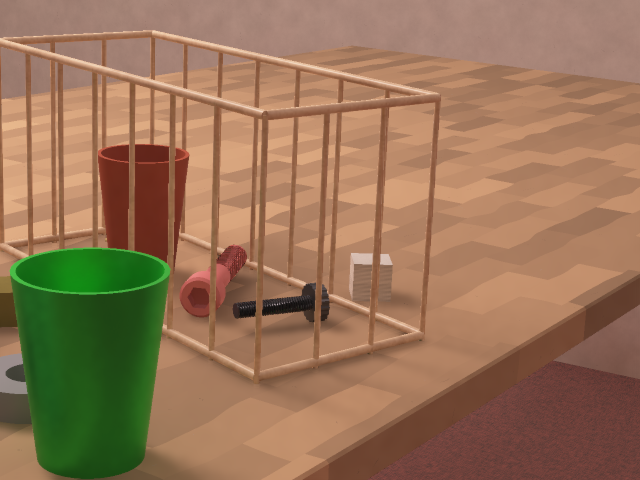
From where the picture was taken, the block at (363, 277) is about 103.4 cm away.
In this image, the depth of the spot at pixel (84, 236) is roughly 117.4 cm.
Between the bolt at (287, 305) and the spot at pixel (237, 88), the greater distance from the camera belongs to the spot at pixel (237, 88).
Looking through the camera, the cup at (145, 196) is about 103.4 cm away.
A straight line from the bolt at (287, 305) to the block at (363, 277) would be 8.7 cm long.
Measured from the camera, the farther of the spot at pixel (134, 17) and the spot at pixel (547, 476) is the spot at pixel (134, 17).
